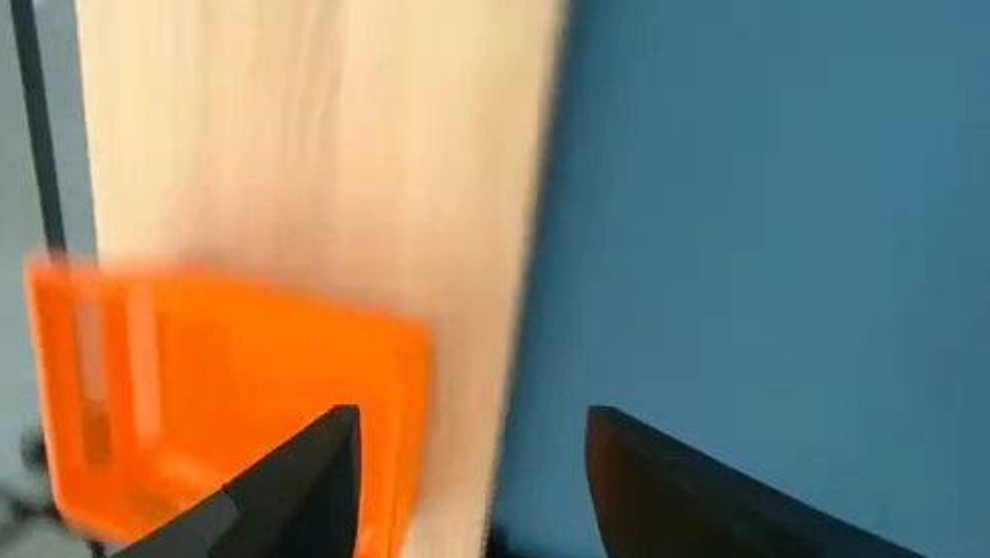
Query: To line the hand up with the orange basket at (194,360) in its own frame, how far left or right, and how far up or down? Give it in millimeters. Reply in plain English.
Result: In the tool frame, pointing the fingers straight at the orange basket at (194,360) calls for a shift of 109 millimeters left and 57 millimeters down.
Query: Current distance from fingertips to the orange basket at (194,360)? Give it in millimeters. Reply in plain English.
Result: From the fingertips, the distance to the orange basket at (194,360) comes to 212 millimeters.
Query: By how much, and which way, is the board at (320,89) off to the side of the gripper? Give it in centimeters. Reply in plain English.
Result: The horizontal offset in the image from the tool tip to the board at (320,89) is 4.5 centimeters left.
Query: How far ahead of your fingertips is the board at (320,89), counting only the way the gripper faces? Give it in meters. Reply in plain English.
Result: The gripper's remaining advance to be level with the board at (320,89) is 0.160 meters.
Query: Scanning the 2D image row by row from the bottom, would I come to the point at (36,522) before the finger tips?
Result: Yes.
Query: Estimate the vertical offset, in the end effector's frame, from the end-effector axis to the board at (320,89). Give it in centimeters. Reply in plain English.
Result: The gripper's vertical error to the board at (320,89), expressed in its own frame, is 5.6 centimeters up.
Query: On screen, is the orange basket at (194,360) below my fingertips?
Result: No.
